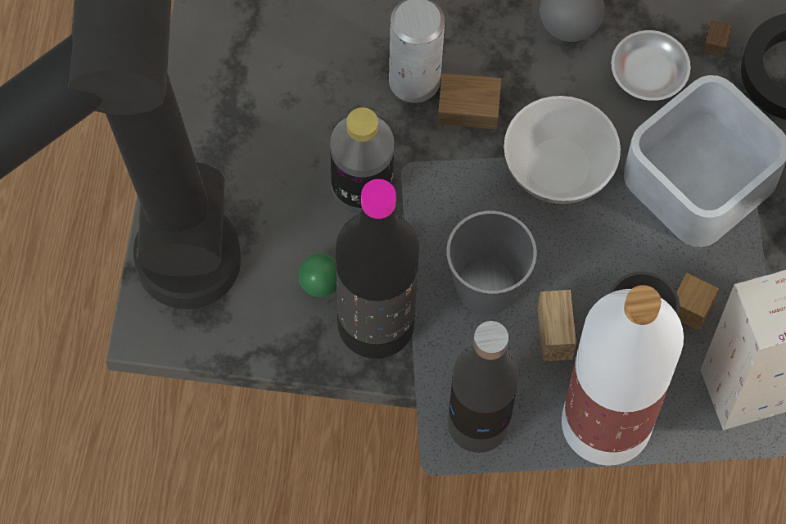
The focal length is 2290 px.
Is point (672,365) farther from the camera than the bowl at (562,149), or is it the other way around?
the bowl at (562,149)
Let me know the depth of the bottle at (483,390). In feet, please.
6.8 feet
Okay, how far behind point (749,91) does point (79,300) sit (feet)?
2.9 feet
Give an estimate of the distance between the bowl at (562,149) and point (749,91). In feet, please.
0.7 feet
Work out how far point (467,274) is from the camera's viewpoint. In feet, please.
7.5 feet
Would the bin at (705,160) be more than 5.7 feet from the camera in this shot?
yes
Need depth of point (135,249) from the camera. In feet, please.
7.4 feet
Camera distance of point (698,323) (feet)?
7.4 feet
